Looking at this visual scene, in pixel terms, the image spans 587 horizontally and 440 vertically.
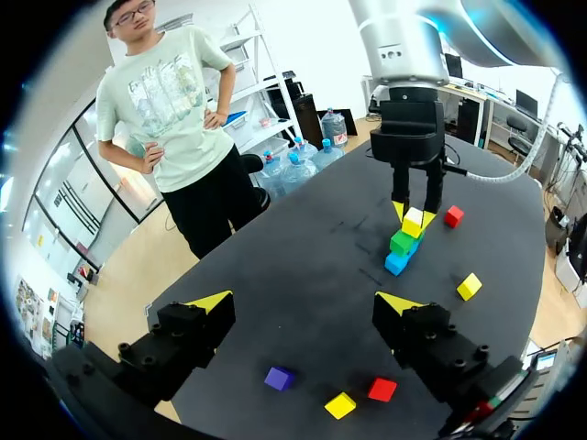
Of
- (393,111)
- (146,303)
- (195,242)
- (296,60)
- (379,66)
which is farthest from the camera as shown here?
(296,60)

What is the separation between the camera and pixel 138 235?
2.19 m

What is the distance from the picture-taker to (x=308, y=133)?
1.79 meters

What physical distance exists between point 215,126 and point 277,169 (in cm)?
84.4

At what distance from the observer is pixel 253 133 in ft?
4.61

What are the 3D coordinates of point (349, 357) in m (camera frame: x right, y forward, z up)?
(0.071, 0.232, -0.200)

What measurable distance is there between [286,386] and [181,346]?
0.25 meters

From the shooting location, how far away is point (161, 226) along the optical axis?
2093 mm

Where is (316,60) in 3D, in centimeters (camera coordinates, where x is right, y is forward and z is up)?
(16.8, 167.0, 192.9)

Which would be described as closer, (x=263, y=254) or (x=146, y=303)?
(x=263, y=254)

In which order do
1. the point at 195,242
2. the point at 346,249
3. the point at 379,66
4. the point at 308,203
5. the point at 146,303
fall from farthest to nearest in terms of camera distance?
1. the point at 146,303
2. the point at 195,242
3. the point at 308,203
4. the point at 346,249
5. the point at 379,66

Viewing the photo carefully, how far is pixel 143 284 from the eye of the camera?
4.861ft

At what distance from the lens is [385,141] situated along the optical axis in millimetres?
164

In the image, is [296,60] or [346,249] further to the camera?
[296,60]

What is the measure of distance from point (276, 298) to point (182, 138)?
518mm

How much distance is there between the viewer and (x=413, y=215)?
0.26 m

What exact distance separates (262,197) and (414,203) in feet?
3.21

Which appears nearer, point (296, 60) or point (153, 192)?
point (296, 60)

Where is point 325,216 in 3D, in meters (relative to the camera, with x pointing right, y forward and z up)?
(0.050, 0.432, 0.017)

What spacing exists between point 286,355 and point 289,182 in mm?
1164

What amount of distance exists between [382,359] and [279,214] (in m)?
0.39

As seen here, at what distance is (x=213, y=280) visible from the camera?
0.39m

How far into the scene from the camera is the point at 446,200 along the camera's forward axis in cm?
36.4
